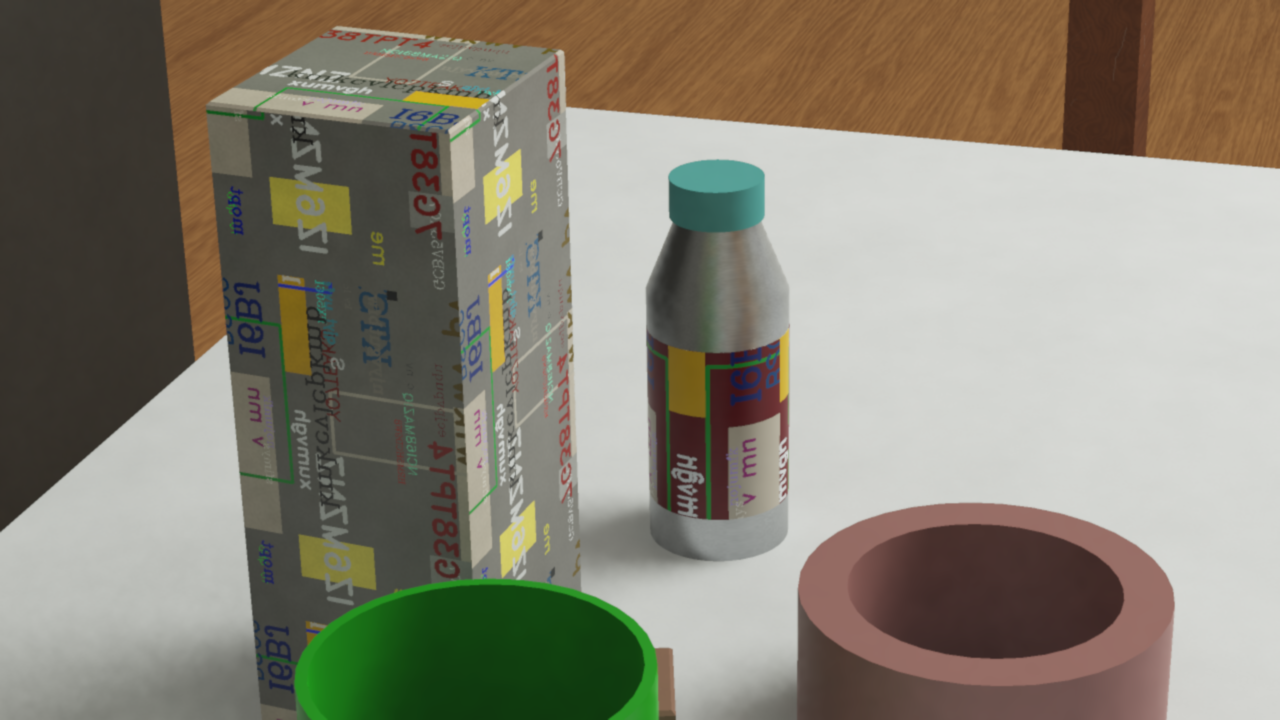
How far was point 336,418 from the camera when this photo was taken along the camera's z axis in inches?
27.48

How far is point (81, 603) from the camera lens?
82.4 cm

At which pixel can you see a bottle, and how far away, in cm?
(718, 370), 81.3 cm

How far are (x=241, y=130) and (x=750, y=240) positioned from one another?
193 mm

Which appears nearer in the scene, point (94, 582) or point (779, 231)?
point (94, 582)

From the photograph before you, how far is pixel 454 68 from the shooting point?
69.6 cm

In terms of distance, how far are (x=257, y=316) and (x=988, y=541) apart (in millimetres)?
223

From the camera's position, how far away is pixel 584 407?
949 mm

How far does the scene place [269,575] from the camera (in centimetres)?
72.8

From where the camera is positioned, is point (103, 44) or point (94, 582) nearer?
point (94, 582)

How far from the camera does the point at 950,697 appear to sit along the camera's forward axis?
0.681 m

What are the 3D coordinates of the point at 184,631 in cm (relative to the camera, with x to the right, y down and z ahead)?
(-14.0, 8.4, 80.7)

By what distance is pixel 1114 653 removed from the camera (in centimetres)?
69.1

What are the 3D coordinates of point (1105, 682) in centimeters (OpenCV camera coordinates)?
(12.2, 8.4, 68.6)

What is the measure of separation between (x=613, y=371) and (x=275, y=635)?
10.56 inches

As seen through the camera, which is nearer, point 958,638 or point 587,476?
point 958,638

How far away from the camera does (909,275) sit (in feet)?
3.467
